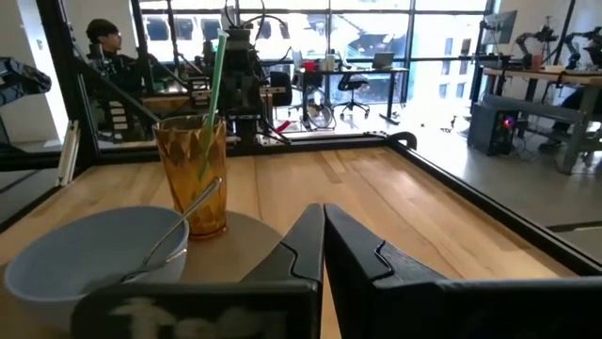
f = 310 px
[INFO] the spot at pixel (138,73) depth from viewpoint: 1.9 metres
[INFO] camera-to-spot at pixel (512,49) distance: 3.7 metres
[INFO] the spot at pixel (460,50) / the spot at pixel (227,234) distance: 5.7 metres
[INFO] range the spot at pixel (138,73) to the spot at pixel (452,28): 4.9 metres
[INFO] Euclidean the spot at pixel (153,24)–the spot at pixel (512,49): 4.6 metres
